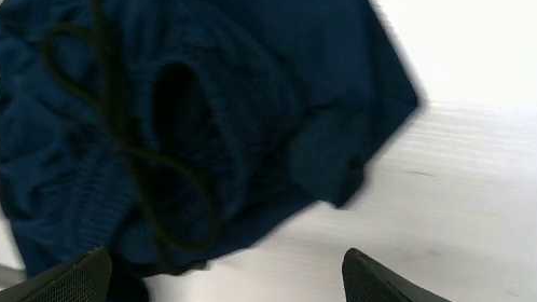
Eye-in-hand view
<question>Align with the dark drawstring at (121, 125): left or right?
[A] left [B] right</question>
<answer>[A] left</answer>
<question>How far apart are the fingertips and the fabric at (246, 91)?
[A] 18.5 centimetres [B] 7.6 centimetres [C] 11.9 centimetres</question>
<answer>[C] 11.9 centimetres</answer>
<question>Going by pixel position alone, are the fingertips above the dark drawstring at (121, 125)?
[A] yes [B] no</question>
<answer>[B] no</answer>
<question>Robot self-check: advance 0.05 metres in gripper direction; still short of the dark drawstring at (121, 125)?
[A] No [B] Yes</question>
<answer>[B] Yes</answer>
